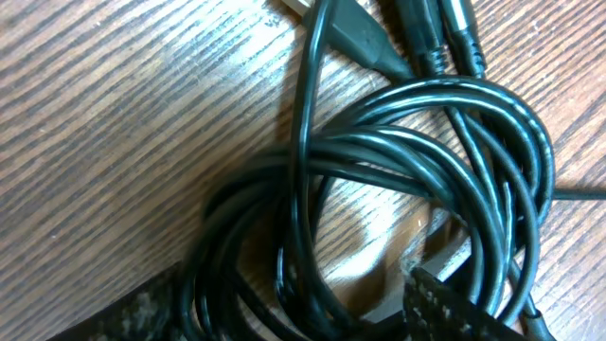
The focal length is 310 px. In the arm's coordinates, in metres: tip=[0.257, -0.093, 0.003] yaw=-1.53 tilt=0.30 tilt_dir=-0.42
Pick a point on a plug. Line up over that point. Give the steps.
Plug: pixel (358, 38)
Where the gripper would land: (300, 280)
Offset right in the image ≈ 0.017 m
Offset up in the image ≈ 0.071 m
Image right, in the arm's axes = (cos(yaw), sin(yaw)) = (cos(-1.53), sin(-1.53)) = (0.041, -0.999)
Image up, in the arm's axes = (-sin(yaw), cos(yaw)) = (0.999, 0.041)
Move = offset right · image right + offset up · image up = 0.017 · (0.041, -0.999) + 0.071 · (0.999, 0.041) = (0.072, -0.014) m
Goal = tip + move = (0.257, -0.093) + (0.072, -0.014) = (0.329, -0.107) m
Length of the move = √(0.072² + (-0.014)²) = 0.073 m
Lined up before the move (within 0.02 m)? 0.073 ≥ 0.02, so no
